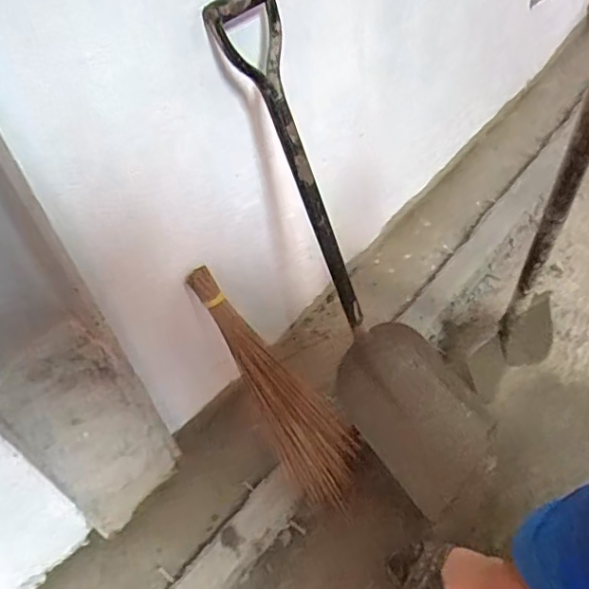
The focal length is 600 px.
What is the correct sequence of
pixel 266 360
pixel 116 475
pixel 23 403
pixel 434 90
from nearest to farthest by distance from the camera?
pixel 23 403
pixel 116 475
pixel 266 360
pixel 434 90

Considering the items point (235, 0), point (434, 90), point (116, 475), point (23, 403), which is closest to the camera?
point (235, 0)

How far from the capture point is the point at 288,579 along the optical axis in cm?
119.8

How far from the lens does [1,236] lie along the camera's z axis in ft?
2.64

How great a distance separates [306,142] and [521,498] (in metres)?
0.87

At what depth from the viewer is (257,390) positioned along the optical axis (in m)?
1.21

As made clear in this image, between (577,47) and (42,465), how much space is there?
2.20m

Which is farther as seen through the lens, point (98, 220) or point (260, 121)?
point (260, 121)

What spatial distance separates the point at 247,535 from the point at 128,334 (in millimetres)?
495

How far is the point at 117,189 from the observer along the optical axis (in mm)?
904

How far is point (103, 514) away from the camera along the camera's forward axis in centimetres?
118.1

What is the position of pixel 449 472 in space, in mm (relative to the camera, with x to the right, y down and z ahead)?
(332, 382, 1286)

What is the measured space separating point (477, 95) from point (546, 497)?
1196 mm

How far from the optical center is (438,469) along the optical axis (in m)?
1.29

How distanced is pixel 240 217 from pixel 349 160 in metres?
0.37

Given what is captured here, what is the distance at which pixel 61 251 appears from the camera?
34.51 inches

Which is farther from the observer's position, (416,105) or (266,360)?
(416,105)

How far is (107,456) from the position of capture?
1.08 metres

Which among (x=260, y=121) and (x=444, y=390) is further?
(x=444, y=390)

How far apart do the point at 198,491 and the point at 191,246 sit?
22.12 inches

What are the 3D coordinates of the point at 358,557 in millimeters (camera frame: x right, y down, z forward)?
(129, 533, 1222)

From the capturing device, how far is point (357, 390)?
4.210 ft

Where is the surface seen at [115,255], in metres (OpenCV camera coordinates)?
(-0.289, -0.063, 0.959)
